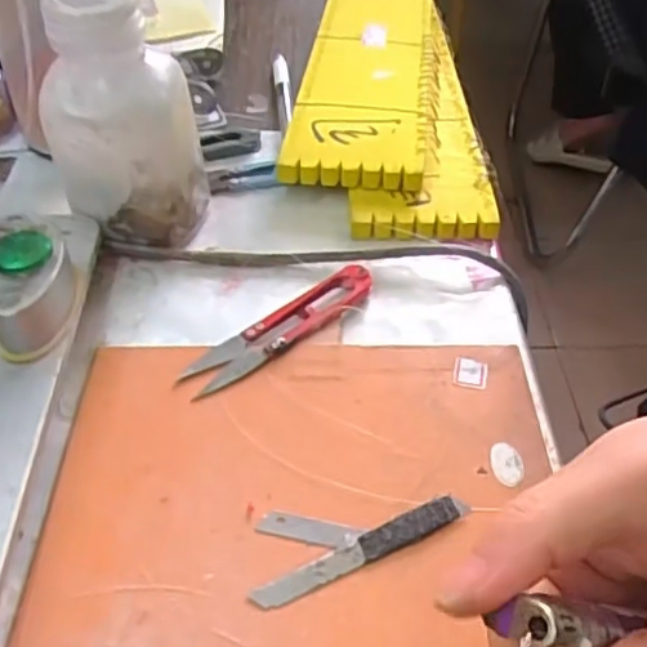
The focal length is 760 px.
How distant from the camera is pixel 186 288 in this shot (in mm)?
376

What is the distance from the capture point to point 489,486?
29.0 centimetres

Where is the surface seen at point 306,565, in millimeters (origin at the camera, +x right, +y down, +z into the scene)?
(-5, 83, 270)

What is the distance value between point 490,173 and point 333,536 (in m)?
0.247

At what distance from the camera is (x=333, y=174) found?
41.3cm

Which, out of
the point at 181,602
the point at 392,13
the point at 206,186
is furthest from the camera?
the point at 392,13

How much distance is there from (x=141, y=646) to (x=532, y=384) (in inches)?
7.26

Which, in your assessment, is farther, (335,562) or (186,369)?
(186,369)

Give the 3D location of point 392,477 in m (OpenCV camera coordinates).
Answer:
(0.028, 0.059, 0.296)

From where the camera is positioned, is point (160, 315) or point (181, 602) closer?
point (181, 602)

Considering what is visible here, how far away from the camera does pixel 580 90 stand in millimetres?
1571

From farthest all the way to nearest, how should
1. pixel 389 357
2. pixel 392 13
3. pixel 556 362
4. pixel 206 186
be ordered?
pixel 556 362 → pixel 392 13 → pixel 206 186 → pixel 389 357

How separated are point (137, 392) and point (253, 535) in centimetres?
8.3

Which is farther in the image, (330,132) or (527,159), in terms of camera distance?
(527,159)

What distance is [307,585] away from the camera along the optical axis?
0.265 m

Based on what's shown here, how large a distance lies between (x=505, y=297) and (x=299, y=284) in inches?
4.03

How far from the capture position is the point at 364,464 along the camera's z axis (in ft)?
0.985

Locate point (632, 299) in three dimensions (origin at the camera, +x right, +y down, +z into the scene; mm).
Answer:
(571, -45, 1346)

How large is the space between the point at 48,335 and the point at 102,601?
106mm

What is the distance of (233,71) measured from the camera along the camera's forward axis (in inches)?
20.98

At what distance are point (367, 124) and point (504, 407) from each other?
20.3cm

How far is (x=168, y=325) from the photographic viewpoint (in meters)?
0.357

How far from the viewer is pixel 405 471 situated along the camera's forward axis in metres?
0.297
